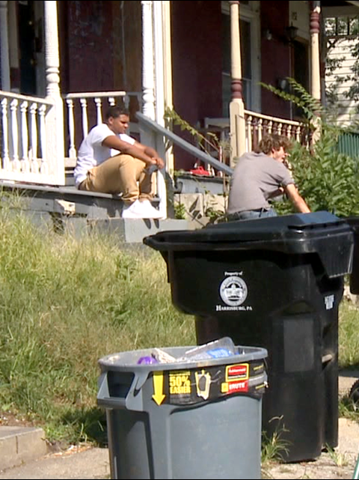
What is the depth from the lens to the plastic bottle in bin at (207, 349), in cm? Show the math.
Edges: (179, 359), (233, 342)
Actual size across the view ~ 24.2 cm
Size in pixels = sqrt((233 - 179)**2 + (359 - 342)**2) = 57 px
Focal length ~ 990 px
Depth = focal length * actual size / size in pixels = 990 * 24.2 / 57 = 420.3 cm
